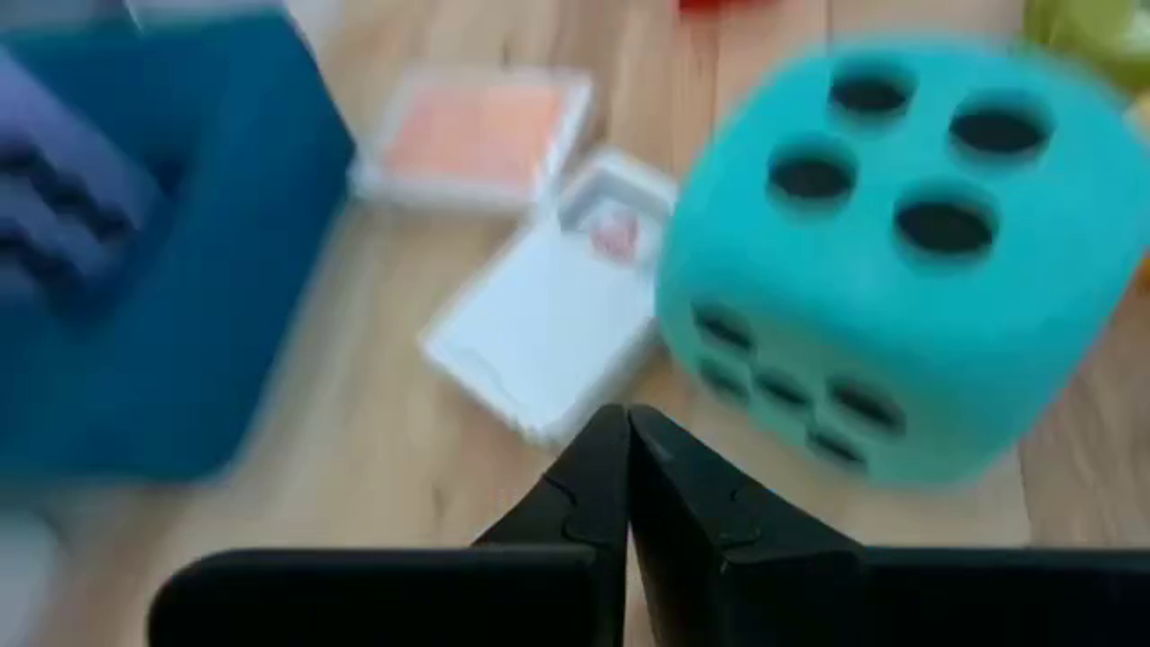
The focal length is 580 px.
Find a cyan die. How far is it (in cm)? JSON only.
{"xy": [908, 234], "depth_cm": 10.8}
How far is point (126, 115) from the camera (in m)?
0.294
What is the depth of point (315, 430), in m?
0.211
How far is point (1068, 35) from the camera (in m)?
0.180
